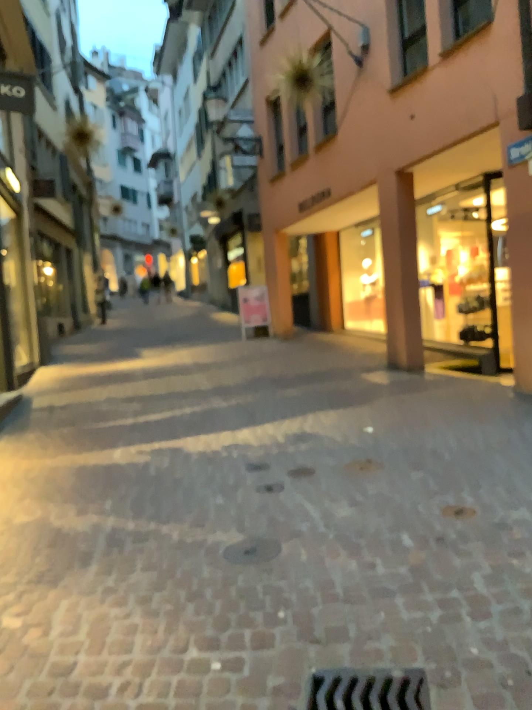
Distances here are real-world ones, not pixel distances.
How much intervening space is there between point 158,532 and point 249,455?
1.38 m

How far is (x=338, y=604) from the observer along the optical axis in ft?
7.80

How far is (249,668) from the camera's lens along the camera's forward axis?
80.0 inches

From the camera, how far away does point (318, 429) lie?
4.93 meters

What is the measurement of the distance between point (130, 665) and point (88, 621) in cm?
35

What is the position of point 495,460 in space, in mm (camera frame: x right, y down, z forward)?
(1508, 737, 3906)

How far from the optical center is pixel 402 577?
2.56 m

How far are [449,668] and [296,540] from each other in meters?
1.11

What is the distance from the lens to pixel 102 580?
8.74ft

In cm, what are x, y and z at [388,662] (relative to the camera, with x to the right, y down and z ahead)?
(41, 106, 201)

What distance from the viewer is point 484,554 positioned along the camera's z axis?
2682 millimetres

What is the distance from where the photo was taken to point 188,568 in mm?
2732

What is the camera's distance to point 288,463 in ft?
13.8

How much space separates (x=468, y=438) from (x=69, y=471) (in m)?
2.90

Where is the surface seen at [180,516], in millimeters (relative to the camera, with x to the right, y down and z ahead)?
(-475, 944, 3357)

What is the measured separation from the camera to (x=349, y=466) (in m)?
4.07
